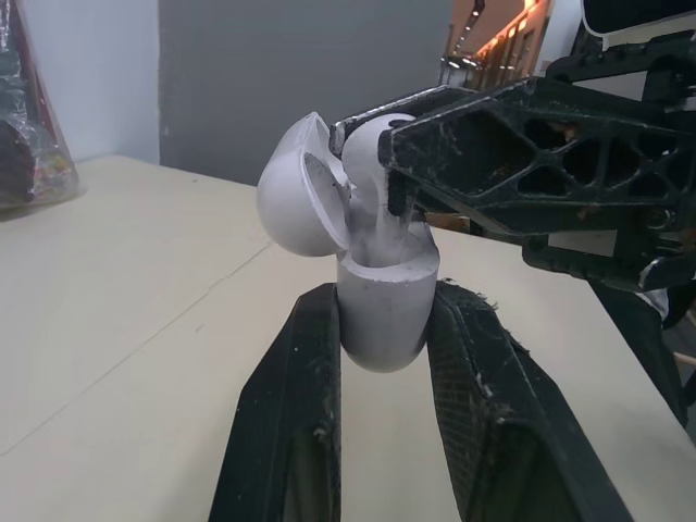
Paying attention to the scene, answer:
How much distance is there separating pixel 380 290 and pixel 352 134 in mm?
28

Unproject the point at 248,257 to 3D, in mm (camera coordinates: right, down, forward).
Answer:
(-112, -5, 460)

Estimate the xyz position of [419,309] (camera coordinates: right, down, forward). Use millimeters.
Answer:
(12, 9, 79)

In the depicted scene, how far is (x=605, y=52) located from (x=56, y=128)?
60.1 cm

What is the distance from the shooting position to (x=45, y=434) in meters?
0.23

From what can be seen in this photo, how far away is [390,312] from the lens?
77 millimetres

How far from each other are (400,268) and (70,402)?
0.857 feet

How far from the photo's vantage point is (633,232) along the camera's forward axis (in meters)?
0.09

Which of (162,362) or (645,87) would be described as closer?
(645,87)

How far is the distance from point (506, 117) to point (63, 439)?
0.881 feet

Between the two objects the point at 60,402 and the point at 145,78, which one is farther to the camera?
the point at 145,78

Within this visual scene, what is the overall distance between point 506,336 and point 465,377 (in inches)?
0.43

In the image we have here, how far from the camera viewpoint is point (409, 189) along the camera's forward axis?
7.1 cm

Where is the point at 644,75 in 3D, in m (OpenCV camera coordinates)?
(0.067, -0.043, 0.098)

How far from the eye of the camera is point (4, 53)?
1.542 feet

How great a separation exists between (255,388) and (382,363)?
2.9cm

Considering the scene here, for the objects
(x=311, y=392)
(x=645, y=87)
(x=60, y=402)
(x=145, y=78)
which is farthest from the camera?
(x=145, y=78)

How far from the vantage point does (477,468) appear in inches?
2.46

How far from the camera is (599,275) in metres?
0.10

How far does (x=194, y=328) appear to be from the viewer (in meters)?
0.34

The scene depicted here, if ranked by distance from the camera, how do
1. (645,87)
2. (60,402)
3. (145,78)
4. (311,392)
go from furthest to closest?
(145,78) > (60,402) > (645,87) > (311,392)

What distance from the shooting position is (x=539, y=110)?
0.07 metres

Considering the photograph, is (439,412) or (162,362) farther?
(162,362)
